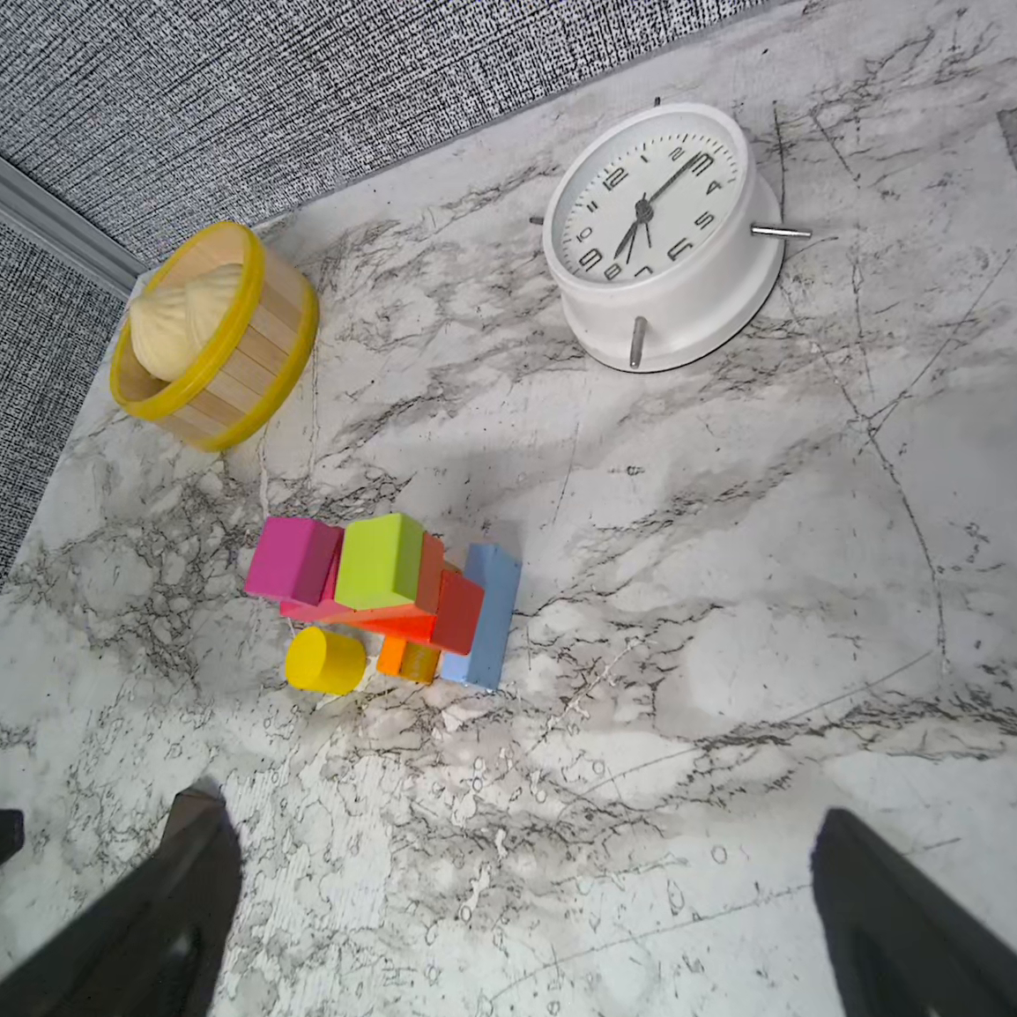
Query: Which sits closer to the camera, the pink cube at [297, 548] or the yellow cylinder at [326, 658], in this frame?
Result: pink cube
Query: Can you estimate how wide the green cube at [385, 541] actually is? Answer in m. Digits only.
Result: 0.033
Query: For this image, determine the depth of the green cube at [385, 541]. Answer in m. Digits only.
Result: 0.227
